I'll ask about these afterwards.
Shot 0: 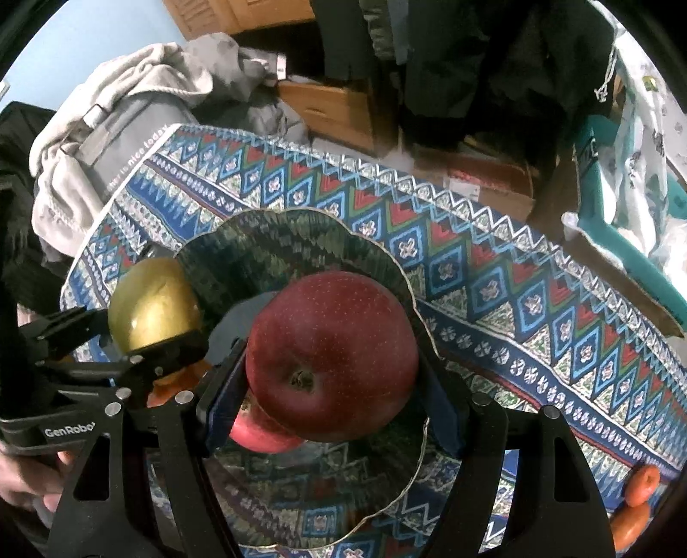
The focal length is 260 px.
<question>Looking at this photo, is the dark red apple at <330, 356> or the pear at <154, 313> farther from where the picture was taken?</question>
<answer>pear</answer>
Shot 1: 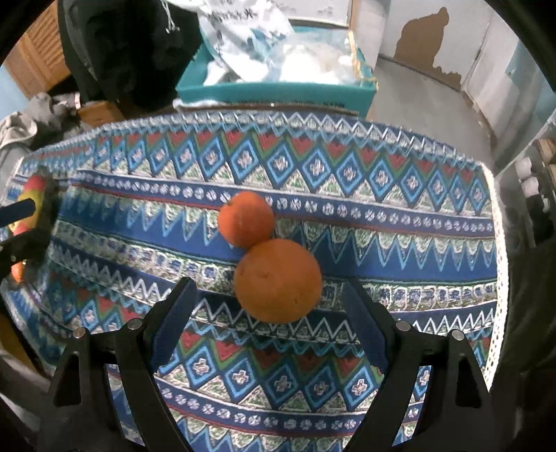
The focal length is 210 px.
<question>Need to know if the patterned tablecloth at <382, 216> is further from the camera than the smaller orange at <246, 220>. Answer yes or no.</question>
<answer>Yes.</answer>
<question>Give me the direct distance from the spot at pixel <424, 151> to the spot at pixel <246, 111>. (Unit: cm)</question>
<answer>21.7</answer>
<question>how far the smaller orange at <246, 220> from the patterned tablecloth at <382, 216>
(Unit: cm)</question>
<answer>13.4</answer>
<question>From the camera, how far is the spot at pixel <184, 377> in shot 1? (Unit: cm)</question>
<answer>15.0</answer>
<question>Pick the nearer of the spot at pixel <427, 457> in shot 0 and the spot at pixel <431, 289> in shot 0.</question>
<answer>spot at pixel <427, 457> in shot 0</answer>
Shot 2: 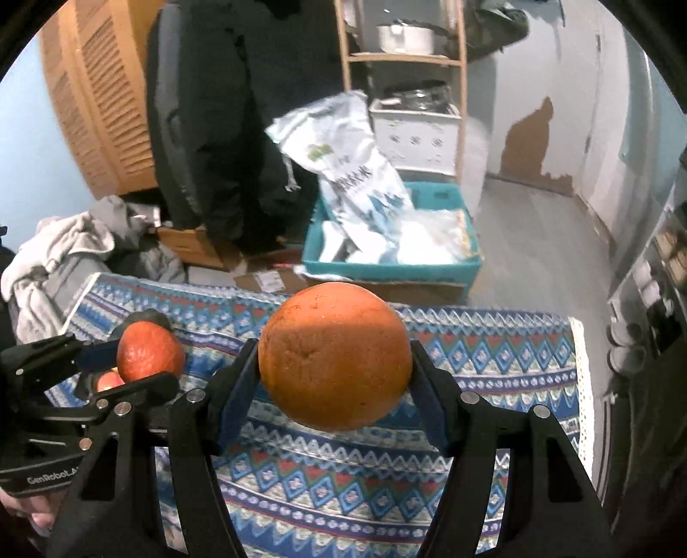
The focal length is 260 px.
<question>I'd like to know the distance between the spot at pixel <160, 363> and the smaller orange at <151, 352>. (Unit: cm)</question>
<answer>0.8</answer>
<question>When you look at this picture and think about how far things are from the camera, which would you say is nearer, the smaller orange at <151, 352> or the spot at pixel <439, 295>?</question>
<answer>smaller orange at <151, 352></answer>
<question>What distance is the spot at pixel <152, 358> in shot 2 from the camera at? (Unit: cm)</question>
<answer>11.8</answer>
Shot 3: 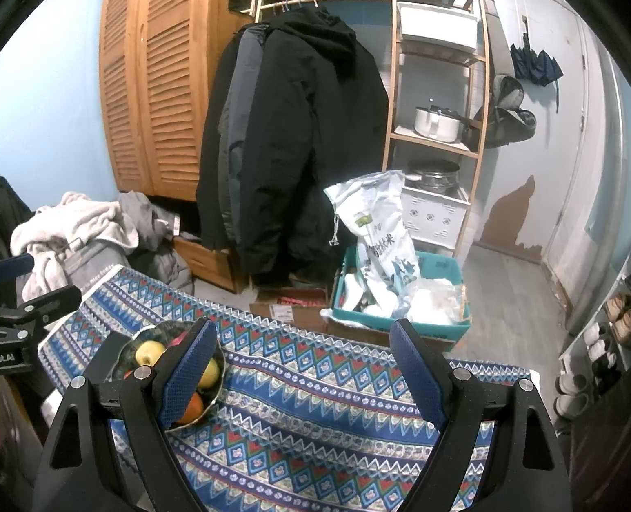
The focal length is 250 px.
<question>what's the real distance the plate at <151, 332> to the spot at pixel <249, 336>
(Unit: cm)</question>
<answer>21.5</answer>
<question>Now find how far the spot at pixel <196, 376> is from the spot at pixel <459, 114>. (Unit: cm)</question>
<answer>107.4</answer>
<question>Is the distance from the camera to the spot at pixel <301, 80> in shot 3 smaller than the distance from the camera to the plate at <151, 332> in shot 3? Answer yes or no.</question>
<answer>No.</answer>
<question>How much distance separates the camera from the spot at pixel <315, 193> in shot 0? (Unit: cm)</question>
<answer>23.0</answer>
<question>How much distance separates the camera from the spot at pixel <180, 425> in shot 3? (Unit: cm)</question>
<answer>27.2</answer>
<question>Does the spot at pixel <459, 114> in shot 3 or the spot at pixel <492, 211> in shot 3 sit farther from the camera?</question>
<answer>spot at pixel <492, 211> in shot 3</answer>
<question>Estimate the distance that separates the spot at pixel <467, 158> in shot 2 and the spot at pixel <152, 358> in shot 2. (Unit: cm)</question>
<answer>108.7</answer>
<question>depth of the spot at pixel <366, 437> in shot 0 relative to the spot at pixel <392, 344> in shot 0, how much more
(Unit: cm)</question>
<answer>6.5</answer>
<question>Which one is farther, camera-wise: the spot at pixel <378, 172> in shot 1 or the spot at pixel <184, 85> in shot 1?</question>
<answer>spot at pixel <184, 85> in shot 1</answer>
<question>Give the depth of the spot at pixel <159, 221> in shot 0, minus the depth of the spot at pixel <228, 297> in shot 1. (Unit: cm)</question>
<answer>11.1</answer>
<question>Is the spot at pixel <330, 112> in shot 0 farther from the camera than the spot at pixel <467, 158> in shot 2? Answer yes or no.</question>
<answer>No.</answer>
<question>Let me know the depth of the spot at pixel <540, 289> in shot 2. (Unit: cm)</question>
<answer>77.8</answer>
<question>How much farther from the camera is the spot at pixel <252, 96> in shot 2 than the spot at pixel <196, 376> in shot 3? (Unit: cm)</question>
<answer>36.3</answer>
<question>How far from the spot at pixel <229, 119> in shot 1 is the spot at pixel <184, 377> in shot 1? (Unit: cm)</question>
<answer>27.0</answer>
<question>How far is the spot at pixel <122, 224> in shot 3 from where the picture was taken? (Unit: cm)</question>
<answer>64.8</answer>
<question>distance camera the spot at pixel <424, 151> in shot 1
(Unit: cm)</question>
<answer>19.2</answer>
